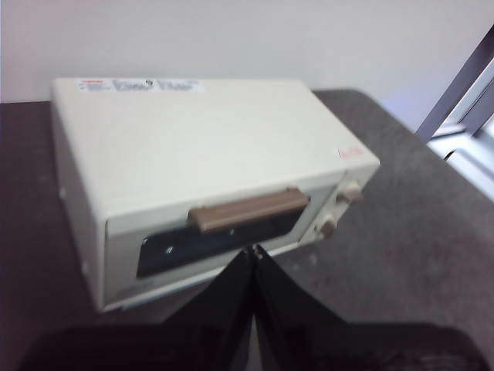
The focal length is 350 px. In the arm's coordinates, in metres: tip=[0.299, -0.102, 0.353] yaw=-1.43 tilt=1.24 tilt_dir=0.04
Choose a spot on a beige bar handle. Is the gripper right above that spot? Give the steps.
Beige bar handle: pixel (249, 209)
Going straight down, the gripper lands: below the image
Error right in the image ≈ 0.036 m
Error up in the image ≈ 0.183 m
Image right, in the arm's axes = (cos(yaw), sin(yaw)) = (cos(-1.43), sin(-1.43)) = (0.140, -0.990)
Image up, in the arm's axes = (-sin(yaw), cos(yaw)) = (0.990, 0.140)
Move = error right * image right + error up * image up = 0.036 * (0.140, -0.990) + 0.183 * (0.990, 0.140) = (0.186, -0.010) m
New position = tip + move = (0.299, -0.102) + (0.186, -0.010) = (0.485, -0.112) m
Distance to move = sqrt(0.186^2 + (-0.010)^2) = 0.186 m
Lined up (within 0.02 m)? 0.186 >= 0.02, so no
